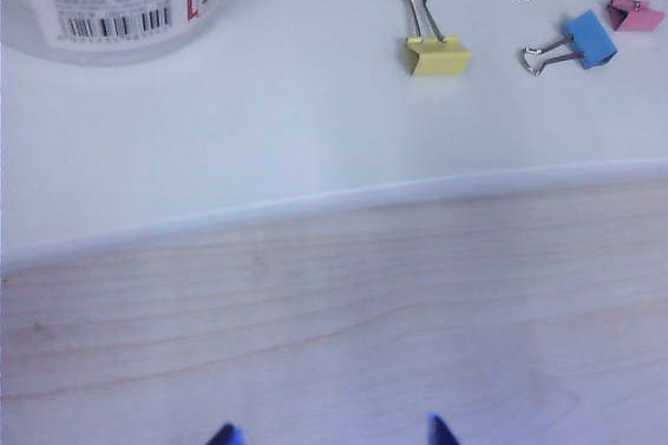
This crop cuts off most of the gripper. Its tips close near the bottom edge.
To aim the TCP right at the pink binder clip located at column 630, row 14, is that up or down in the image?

up

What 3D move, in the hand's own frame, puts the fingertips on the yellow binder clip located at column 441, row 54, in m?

right by 0.030; up by 0.032; forward by 0.166

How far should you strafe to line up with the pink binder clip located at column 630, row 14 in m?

right by 0.130

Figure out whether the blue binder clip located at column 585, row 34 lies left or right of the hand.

right

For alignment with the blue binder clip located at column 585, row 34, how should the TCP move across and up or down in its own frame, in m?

right by 0.103; up by 0.033

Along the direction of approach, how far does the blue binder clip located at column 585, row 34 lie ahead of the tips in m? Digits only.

0.207

